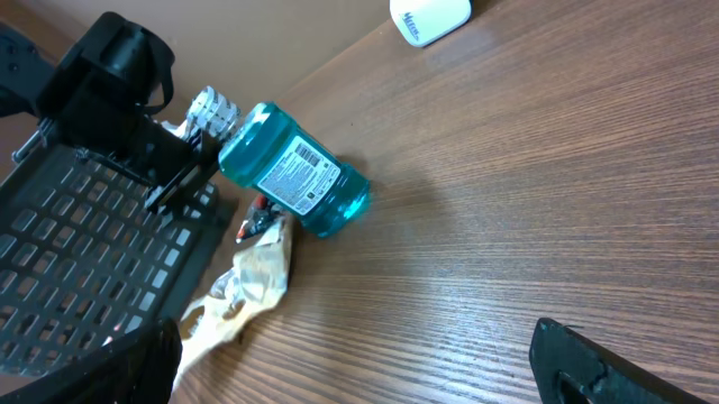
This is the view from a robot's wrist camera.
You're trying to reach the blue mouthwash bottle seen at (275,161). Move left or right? left
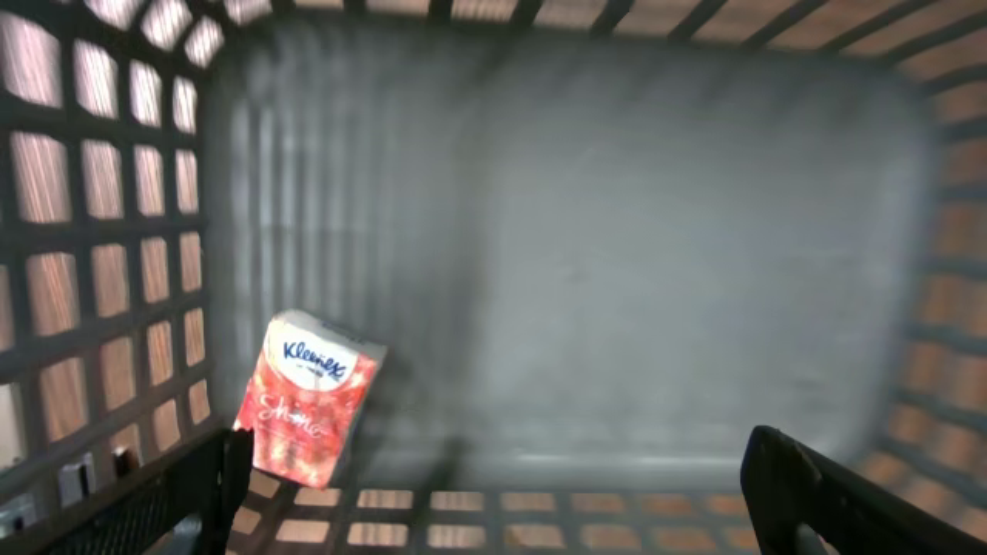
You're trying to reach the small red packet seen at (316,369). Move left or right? left
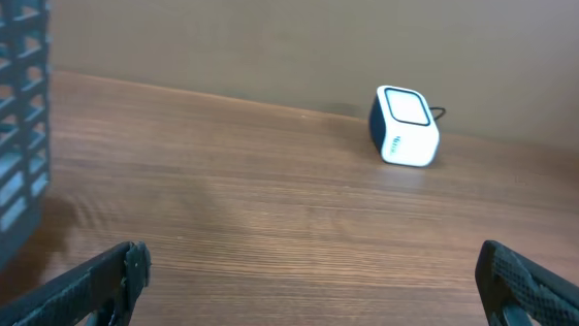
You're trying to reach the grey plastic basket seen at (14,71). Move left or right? left
